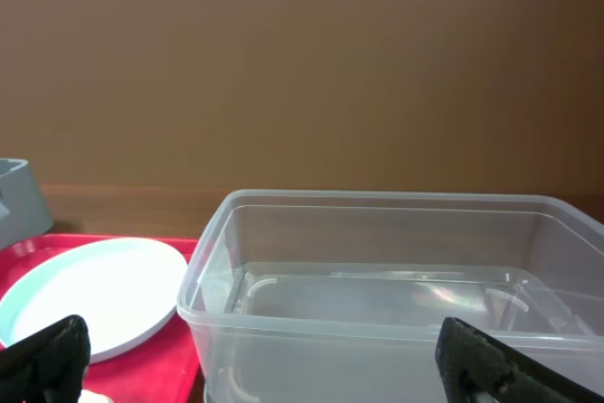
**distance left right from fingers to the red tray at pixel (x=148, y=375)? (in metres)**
My estimate is 0.096 m to the left.

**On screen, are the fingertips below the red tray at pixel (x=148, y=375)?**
No.

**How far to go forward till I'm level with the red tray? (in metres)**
Around 0.139 m to go.

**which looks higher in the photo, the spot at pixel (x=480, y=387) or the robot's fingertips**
In the photo, the robot's fingertips appear higher than the spot at pixel (x=480, y=387).

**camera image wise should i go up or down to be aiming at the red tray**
Down, in its own frame.

